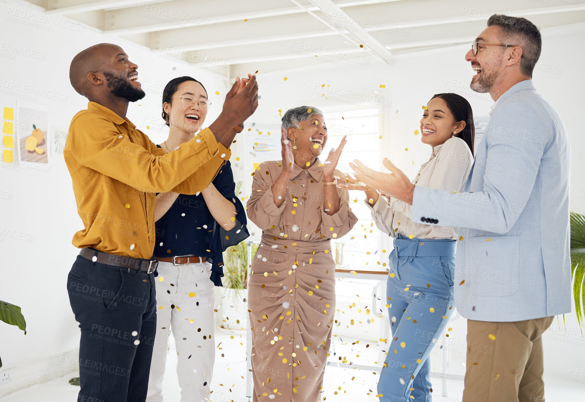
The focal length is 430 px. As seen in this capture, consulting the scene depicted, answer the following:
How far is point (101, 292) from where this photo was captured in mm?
1444

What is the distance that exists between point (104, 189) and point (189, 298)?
2.47ft

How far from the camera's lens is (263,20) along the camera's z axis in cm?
447

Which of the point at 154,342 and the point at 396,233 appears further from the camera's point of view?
the point at 396,233

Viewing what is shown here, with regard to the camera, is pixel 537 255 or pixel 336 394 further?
pixel 336 394

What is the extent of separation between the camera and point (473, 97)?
462cm

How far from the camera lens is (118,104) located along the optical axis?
1667 mm

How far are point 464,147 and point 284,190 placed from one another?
949mm

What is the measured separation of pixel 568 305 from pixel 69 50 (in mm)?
4132

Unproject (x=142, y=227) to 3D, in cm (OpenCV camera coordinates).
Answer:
(-55, 10, 160)

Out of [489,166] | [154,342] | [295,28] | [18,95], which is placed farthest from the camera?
[295,28]

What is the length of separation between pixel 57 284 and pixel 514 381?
12.2ft

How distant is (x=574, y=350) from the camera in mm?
4090

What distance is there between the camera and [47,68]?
12.1 ft

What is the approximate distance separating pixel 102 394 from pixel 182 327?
65 centimetres

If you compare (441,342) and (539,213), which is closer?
(539,213)

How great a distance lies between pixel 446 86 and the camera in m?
4.76

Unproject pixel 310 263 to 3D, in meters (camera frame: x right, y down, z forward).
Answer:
(0.10, 0.35, 2.44)

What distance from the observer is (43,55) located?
364 cm

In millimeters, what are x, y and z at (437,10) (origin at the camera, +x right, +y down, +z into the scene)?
(1313, -1733, 3936)

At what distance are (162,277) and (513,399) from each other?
1486mm

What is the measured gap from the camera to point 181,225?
2.10 meters

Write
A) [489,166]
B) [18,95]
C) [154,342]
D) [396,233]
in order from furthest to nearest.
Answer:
[18,95], [396,233], [154,342], [489,166]
